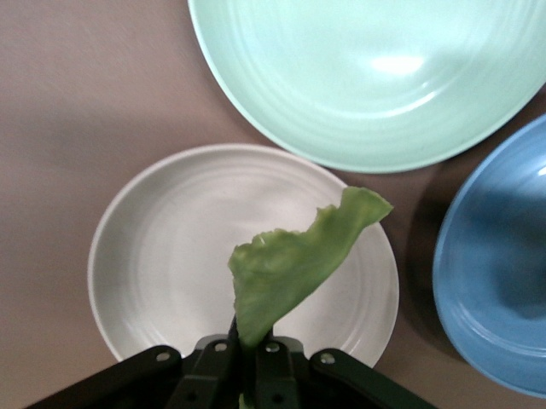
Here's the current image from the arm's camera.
Prompt: Distance from point [385, 329] to the can near [145, 349]? In m, please.
Response: Not in this picture.

Prompt: Is there a beige plate in this image? Yes or no?
Response: Yes.

Prompt: Point to the mint green plate.
Response: [367, 77]

Prompt: Point [37, 364] is how far from the camera? In m, please.
Response: 0.263m.

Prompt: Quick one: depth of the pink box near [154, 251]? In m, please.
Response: Not visible.

Prompt: Locate the lettuce with one point.
Response: [295, 264]

